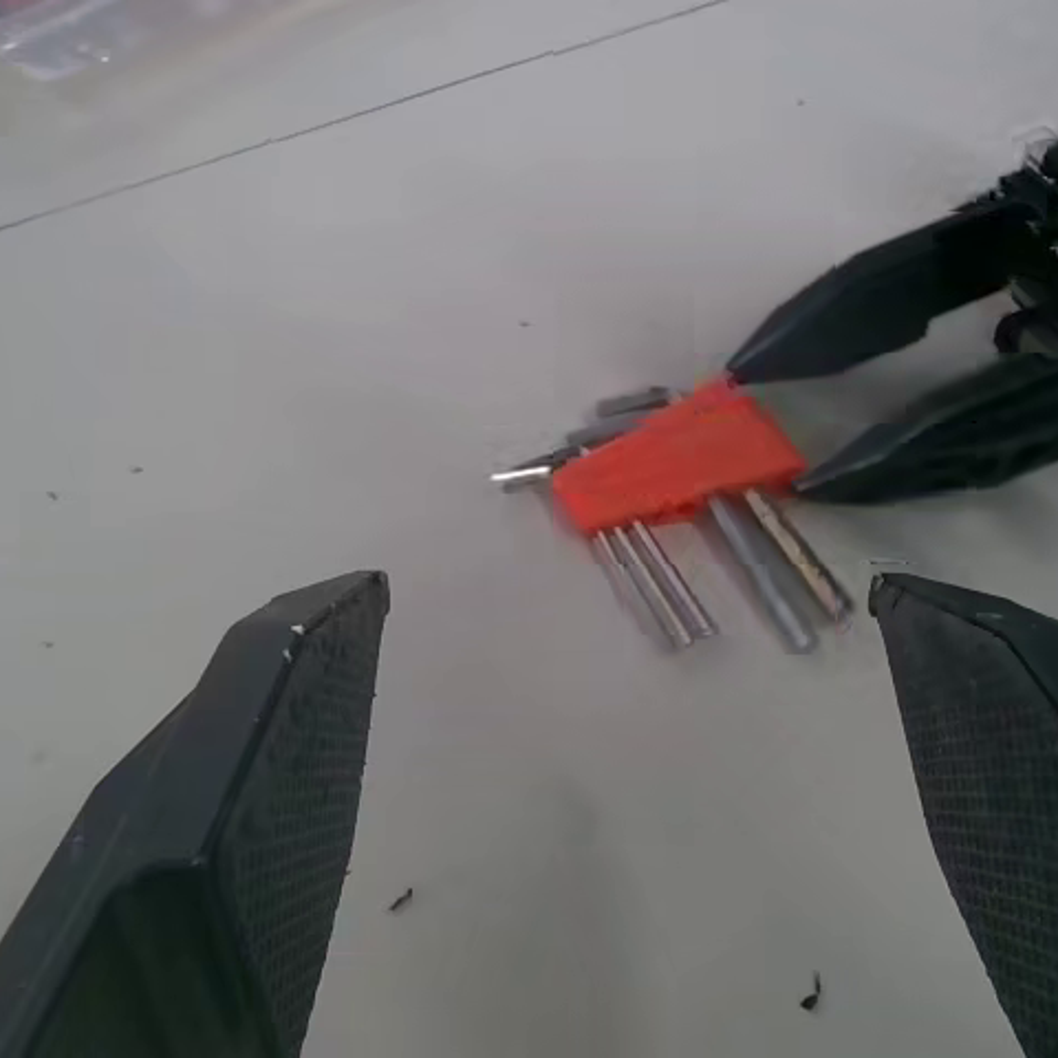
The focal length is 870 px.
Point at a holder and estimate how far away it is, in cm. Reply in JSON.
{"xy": [679, 463], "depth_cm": 17.9}
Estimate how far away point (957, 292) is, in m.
0.195
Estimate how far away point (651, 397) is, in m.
0.199
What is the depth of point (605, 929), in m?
0.125
